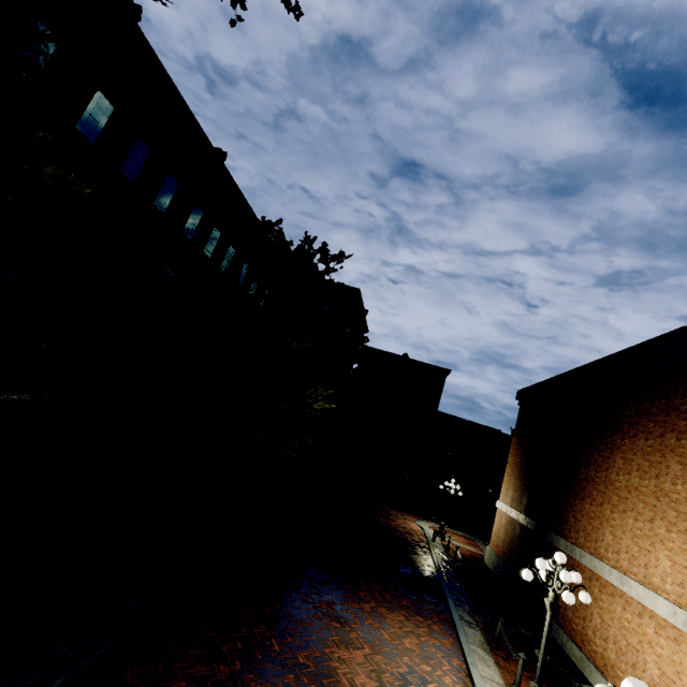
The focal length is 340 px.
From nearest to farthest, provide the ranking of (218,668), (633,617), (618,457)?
(218,668)
(633,617)
(618,457)

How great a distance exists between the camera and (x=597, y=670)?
371 inches

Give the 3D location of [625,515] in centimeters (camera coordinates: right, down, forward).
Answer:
(832, 509, 1015)

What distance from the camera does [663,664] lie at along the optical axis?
7680 mm

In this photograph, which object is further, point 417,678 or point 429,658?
point 429,658

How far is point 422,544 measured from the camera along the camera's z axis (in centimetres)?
1966

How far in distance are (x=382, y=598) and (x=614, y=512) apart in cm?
790

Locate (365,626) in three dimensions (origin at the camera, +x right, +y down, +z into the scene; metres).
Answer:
(0.62, 7.93, 9.63)

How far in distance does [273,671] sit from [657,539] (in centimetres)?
978

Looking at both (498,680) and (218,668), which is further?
(498,680)

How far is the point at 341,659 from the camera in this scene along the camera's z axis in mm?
7973

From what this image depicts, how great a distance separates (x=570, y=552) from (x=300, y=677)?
404 inches

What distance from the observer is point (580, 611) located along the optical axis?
10.9m

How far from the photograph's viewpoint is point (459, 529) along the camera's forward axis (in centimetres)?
2755

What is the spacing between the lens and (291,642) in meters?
7.97

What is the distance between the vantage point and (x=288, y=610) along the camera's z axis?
361 inches

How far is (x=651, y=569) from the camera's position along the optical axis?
873cm

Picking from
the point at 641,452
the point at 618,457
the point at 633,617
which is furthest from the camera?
the point at 618,457

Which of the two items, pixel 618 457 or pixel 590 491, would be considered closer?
pixel 618 457

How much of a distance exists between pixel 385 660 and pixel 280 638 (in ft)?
8.91

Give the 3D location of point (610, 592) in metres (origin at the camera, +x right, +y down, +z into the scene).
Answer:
(7.67, 7.15, 9.88)

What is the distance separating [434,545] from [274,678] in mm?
15337

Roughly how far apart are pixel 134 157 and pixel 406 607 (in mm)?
17529
